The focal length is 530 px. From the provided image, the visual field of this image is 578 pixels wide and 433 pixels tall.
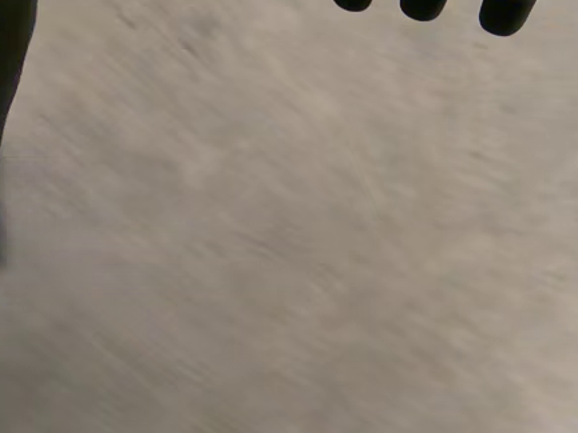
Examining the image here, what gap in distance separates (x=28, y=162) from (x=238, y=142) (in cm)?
24.8

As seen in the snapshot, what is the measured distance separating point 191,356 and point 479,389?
19.39 inches

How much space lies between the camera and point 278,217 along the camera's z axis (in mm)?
697

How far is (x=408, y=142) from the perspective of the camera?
2.274 ft

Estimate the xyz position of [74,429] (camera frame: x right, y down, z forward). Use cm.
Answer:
(-31.6, 31.4, 76.8)

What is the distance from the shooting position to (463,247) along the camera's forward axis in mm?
784

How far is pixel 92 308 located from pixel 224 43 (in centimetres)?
38.4

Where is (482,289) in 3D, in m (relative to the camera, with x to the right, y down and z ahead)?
(0.293, 0.110, 0.823)

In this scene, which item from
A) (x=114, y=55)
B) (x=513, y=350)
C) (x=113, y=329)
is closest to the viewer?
(x=114, y=55)

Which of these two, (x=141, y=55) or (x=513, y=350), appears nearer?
(x=141, y=55)

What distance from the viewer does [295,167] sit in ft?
2.208

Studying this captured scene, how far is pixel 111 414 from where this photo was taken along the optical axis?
2.533 feet

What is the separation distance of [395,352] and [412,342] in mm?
31

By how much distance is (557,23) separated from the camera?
2.193 ft

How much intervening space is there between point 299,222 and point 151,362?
293mm

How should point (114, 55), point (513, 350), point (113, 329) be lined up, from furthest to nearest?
1. point (513, 350)
2. point (113, 329)
3. point (114, 55)

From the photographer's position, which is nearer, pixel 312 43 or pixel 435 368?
pixel 312 43

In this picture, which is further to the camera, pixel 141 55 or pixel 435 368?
pixel 435 368

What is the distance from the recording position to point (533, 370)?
92.2 centimetres

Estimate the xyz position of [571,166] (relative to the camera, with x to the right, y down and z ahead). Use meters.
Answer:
(0.401, -0.072, 0.765)

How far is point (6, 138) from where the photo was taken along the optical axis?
0.581 metres

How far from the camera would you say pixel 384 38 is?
24.75 inches

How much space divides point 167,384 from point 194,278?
180 millimetres
